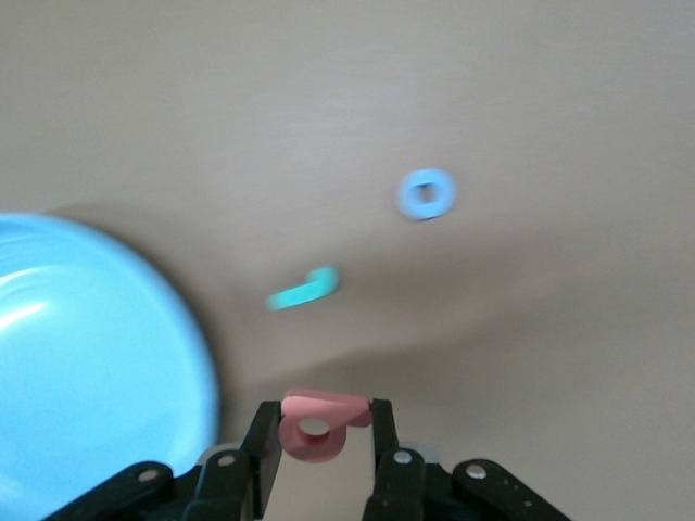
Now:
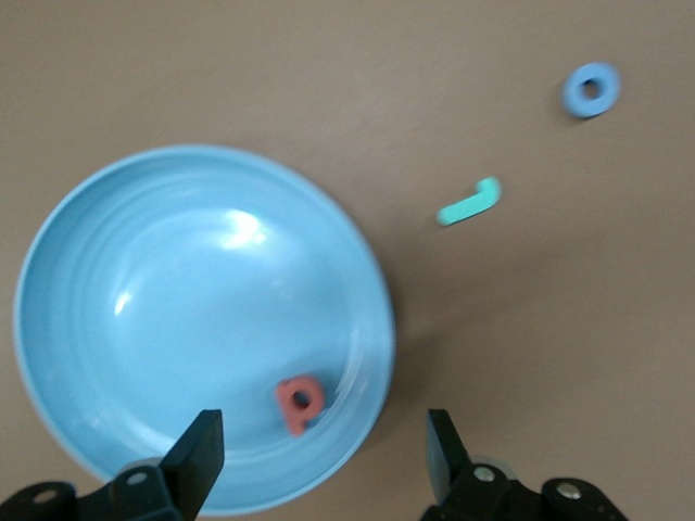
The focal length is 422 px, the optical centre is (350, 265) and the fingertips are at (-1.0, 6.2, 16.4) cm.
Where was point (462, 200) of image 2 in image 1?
[294, 287]
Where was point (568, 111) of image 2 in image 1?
[403, 212]
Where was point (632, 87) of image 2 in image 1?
[469, 194]
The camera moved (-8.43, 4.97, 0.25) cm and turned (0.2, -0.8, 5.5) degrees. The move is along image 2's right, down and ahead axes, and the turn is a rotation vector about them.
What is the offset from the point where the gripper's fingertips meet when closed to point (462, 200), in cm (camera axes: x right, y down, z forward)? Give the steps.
Same point in image 1: (294, 287)
Lens distortion: small
Without the rotation = (294, 287) rotated by (-0.2, 0.8, -5.5) degrees = (302, 293)
Disparity in x = 302 − 462 = -160 px
Pixels from centre = 302 − 350 = -48 px
Depth = (focal length × move right − pixels from centre × move ahead) ÷ disparity = (422 × (-8.43) − (-48) × 0.25) ÷ (-160) = (-3557.46 − (-12)) ÷ (-160) = -3545.46 ÷ (-160) = 22.2 cm
Right of the camera = (x − centre x) × depth ÷ focal length = (462 − 350) × 22.2 ÷ 422 = 5.9 cm
Down from the camera = (y − centre y) × depth ÷ focal length = (200 − 265) × 22.2 ÷ 422 = -3.4 cm
From the fingertips = (right, down, depth) − fingertips = (5.9, -3.4, 22.2) − (-1.0, 6.2, 16.4) = (6.9, -9.6, 5.8) cm
Between the fingers? no
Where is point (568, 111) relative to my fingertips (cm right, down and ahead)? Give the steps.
Same point in image 1: (403, 212)
Lens distortion: small
Without the rotation = (403, 212) rotated by (-0.2, 0.8, -5.5) degrees = (404, 208)
Disparity in x = 404 − 568 = -164 px
Pixels from centre = 404 − 350 = 54 px
Depth = (focal length × move right − pixels from centre × move ahead) ÷ disparity = (422 × (-8.43) − 54 × 0.25) ÷ (-164) = (-3557.46 − 13.5) ÷ (-164) = -3570.96 ÷ (-164) = 21.8 cm
Right of the camera = (x − centre x) × depth ÷ focal length = (568 − 350) × 21.8 ÷ 422 = 11.3 cm
Down from the camera = (y − centre y) × depth ÷ focal length = (111 − 265) × 21.8 ÷ 422 = -8.0 cm
From the fingertips = (right, down, depth) − fingertips = (11.3, -8.0, 21.8) − (-1.0, 6.2, 16.4) = (12.3, -14.2, 5.4) cm
Between the fingers? no
